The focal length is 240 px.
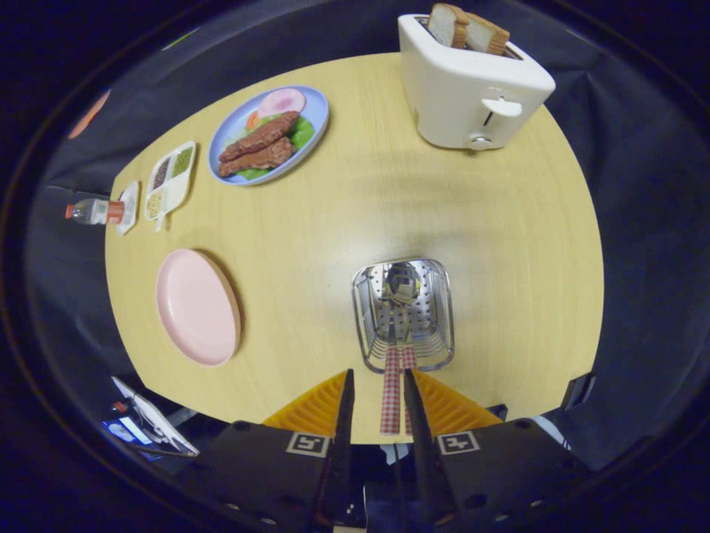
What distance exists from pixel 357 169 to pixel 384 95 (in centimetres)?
16.4

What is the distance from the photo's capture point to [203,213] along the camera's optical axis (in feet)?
1.08

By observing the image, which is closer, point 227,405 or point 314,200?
point 314,200

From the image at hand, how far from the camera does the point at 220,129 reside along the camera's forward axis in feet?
0.95

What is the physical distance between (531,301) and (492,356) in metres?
0.10

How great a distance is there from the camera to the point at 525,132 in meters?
0.24

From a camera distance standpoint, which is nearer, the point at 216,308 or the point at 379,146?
the point at 379,146

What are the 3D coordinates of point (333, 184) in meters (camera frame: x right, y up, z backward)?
(-0.030, 0.123, -0.296)

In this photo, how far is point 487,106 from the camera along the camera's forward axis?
13.6cm

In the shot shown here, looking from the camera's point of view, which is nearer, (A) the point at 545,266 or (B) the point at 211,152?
(A) the point at 545,266

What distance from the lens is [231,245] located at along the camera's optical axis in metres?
0.32

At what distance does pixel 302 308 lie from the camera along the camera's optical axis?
30.7 centimetres

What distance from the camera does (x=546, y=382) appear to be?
24.5 centimetres

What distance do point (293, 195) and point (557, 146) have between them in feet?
1.43

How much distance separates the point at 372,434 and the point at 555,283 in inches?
15.63

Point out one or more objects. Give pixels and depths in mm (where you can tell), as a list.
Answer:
- pink plate (196, 306): 334 mm
- small bottle (94, 212)
- spoon (403, 282): 259 mm
- wire cutlery holder (435, 326)
- white divided tray (169, 176)
- white toaster (466, 95)

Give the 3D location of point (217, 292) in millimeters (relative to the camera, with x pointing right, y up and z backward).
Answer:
(-216, -43, -323)

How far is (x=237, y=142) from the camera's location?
270 millimetres
